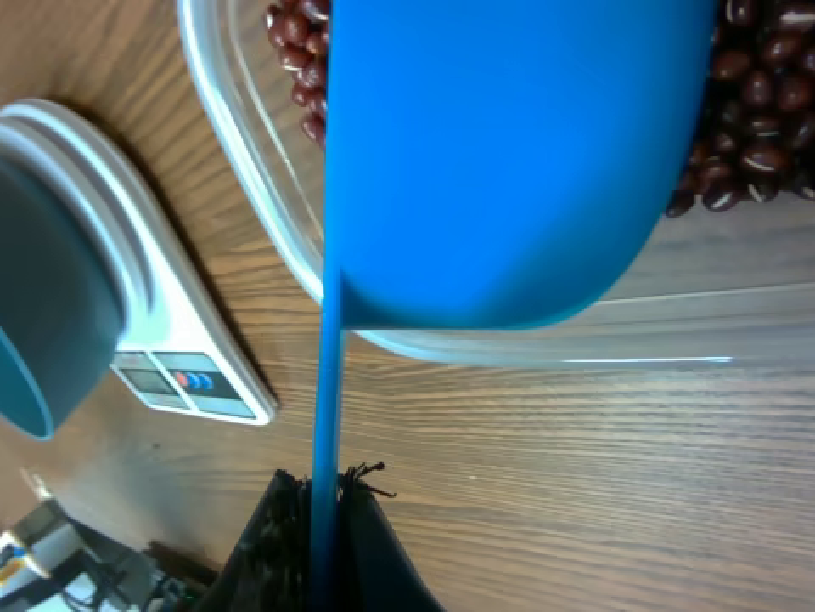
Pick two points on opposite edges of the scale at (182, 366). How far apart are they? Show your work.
Physical size ≈ 21.7 cm
Edge pixels: (18, 102), (220, 418)
Size in pixels = √((220 − 18)² + (418 − 102)²) = 375 px
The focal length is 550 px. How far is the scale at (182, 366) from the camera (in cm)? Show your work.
Distance from the camera = focal length × physical size / size in pixels = 550 × 21.7 / 375 = 31.8 cm
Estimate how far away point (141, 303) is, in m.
0.300
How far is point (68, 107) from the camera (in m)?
0.301
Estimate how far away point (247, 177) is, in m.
0.136
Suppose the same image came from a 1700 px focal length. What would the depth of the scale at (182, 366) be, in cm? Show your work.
Distance from the camera = focal length × physical size / size in pixels = 1700 × 21.7 / 375 = 98.4 cm
